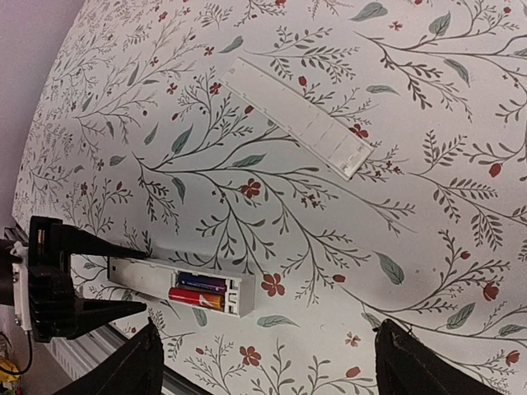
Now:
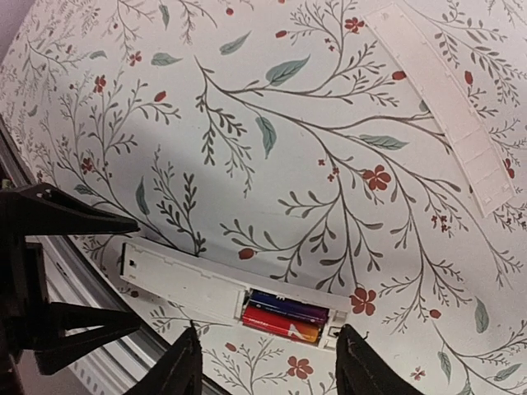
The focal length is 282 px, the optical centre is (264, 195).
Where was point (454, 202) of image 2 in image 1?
[316, 180]
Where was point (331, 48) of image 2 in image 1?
[204, 112]
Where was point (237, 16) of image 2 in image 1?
[149, 114]
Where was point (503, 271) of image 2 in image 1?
[393, 219]
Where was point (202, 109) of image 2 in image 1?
[142, 186]
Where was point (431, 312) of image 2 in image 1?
[335, 277]
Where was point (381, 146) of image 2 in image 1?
[248, 165]
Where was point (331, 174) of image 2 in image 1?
[221, 198]
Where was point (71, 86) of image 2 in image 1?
[67, 196]
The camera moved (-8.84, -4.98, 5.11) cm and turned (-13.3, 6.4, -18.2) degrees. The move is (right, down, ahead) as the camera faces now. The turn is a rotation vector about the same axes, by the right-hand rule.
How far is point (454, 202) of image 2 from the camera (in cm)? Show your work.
Same point in image 1: (316, 180)
Lens distortion: too large to triangulate
Depth ≈ 13.9 cm
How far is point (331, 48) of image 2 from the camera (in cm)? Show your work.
Same point in image 1: (204, 112)
Lens distortion: too large to triangulate
Depth ≈ 16.1 cm
